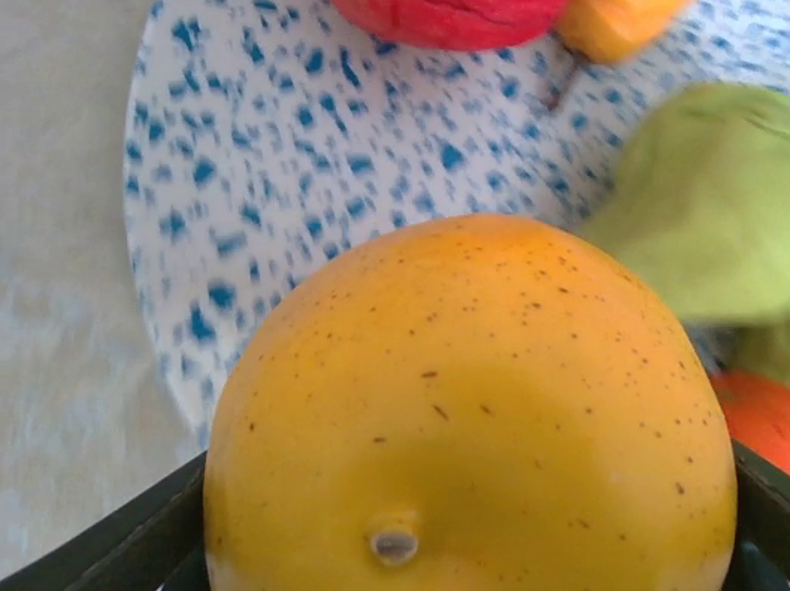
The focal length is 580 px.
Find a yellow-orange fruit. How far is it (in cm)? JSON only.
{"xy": [469, 429], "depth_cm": 6.3}
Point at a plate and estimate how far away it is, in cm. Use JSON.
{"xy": [250, 138], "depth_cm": 14.1}
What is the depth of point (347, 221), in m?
0.15
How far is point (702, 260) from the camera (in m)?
0.14
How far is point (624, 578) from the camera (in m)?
0.06
